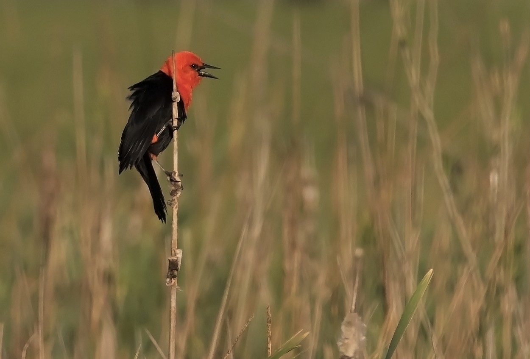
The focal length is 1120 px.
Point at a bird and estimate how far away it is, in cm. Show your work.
Pixel: (159, 119)
Edges: (154, 210), (182, 51)
Apparent size = sqrt((182 - 154)**2 + (210 - 51)**2) = 161 px
Real size ~ 17.5 cm
Depth = focal length * real size / apparent size = 1120 * 17.5 / 161 = 121.7 cm
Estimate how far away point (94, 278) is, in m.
1.44
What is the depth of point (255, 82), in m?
1.53
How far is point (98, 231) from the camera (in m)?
1.46
